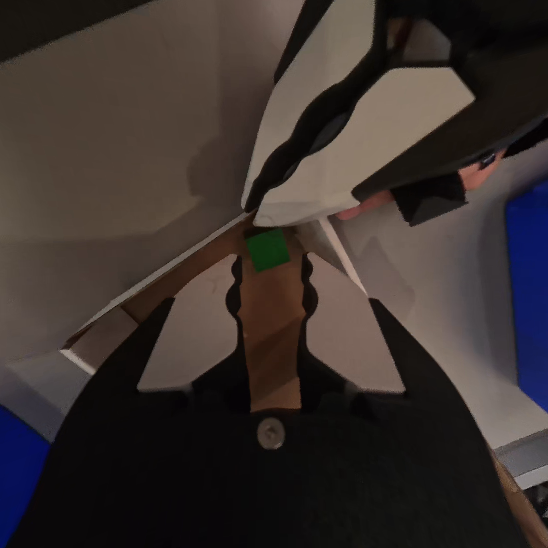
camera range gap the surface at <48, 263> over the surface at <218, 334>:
3.3 in
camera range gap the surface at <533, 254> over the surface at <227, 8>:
2.5 in
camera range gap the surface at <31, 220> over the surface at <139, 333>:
2.9 in
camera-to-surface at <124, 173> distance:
5.8 in
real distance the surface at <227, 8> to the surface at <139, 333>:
6.8 in
